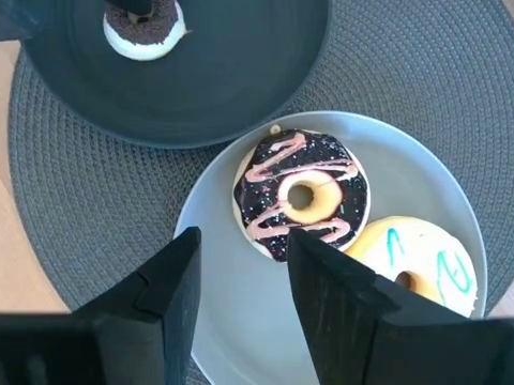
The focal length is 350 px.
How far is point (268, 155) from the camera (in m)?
0.203
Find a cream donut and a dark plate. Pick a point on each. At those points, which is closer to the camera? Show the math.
Cream donut: pixel (404, 246), depth ~ 20.1 cm
Dark plate: pixel (183, 101), depth ~ 22.8 cm
Compare the depths: 20.1 < 22.8
Closer to the camera: cream donut
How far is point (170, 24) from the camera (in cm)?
21.5
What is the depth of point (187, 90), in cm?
22.9
